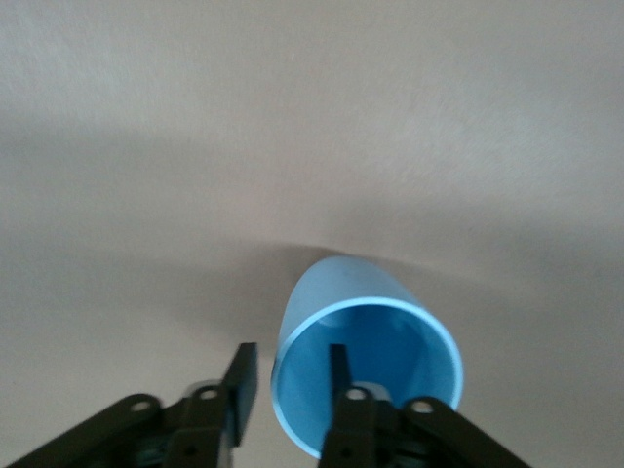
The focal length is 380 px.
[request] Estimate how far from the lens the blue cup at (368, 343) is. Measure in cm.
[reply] 22.1
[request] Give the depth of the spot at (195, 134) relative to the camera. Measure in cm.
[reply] 21.5
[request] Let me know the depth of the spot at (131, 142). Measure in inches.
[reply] 8.4
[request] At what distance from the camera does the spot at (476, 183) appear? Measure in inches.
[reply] 9.1
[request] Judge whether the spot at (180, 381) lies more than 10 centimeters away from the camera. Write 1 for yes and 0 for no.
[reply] 1
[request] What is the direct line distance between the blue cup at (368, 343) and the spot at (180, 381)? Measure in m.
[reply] 0.128
